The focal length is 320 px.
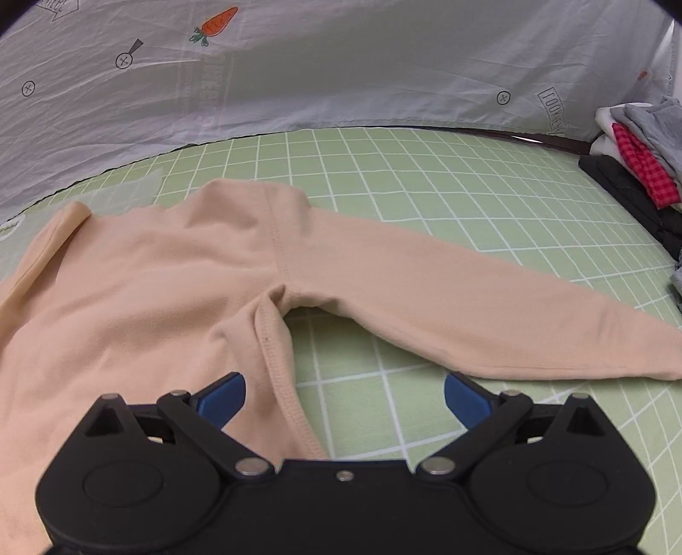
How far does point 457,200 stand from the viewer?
31.8 centimetres

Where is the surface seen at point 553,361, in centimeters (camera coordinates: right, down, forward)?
(15.0, 4.7, 19.5)

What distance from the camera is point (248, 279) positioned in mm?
206

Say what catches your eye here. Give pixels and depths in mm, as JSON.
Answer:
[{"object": "peach-coloured long-sleeved knit garment", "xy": [141, 282], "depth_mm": 207}, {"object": "draped grey-white printed sheet", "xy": [341, 64], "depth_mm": 366}, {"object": "white grid", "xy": [426, 205], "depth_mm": 305}]

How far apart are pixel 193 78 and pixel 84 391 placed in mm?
416

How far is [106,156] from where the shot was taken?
0.352 metres

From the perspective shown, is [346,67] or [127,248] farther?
[346,67]

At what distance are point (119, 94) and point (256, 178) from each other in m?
0.290

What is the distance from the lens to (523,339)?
208 millimetres

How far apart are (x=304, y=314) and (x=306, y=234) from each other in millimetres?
70

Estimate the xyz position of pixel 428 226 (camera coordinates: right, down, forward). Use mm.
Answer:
(74, -65, 283)

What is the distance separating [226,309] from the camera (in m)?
0.198

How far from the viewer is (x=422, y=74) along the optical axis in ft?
1.278

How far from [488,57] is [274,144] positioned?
364 millimetres

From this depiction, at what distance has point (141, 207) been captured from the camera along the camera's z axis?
0.271m

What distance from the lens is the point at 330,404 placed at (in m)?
0.173

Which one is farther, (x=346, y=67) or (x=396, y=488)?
(x=346, y=67)

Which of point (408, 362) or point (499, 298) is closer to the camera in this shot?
point (408, 362)
